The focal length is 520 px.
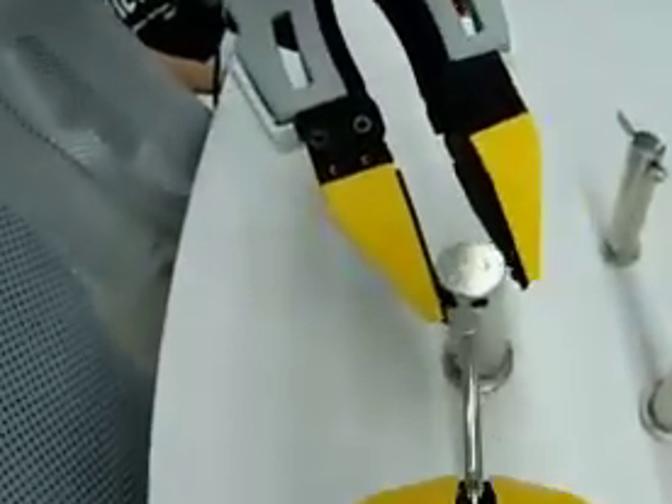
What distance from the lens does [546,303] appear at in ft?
0.63

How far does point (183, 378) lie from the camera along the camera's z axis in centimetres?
21.5

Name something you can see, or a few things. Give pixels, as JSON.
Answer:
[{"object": "cotter pin", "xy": [471, 441]}]

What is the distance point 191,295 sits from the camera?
9.54 inches

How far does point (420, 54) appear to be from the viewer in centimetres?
15.5

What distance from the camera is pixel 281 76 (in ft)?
0.46

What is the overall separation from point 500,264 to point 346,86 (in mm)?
65

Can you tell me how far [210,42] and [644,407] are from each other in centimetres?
91.4

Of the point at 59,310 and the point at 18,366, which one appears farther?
the point at 59,310

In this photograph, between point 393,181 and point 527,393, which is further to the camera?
point 527,393

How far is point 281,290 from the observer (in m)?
0.23

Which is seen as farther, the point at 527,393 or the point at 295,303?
the point at 295,303

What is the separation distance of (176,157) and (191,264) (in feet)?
0.31

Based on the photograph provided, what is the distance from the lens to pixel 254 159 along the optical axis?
0.29 meters

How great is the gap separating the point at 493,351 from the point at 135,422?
0.584 feet

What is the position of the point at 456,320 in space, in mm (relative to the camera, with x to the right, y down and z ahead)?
(34, 20, 143)

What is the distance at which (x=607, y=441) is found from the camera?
0.15m

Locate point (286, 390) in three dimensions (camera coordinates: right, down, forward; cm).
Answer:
(-2.1, 5.4, 20.0)
